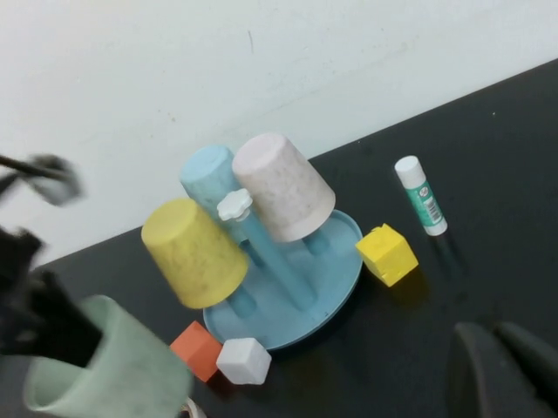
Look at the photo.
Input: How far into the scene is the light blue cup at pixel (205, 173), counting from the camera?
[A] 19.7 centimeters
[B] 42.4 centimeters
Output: [B] 42.4 centimeters
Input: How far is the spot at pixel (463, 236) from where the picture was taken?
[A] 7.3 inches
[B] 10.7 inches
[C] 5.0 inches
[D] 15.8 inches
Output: [D] 15.8 inches
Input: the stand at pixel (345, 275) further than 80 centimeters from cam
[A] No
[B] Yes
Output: [A] No
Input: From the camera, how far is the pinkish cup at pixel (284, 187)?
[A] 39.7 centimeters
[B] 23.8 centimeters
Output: [A] 39.7 centimeters
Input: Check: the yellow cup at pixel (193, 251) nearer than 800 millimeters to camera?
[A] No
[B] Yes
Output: [B] Yes
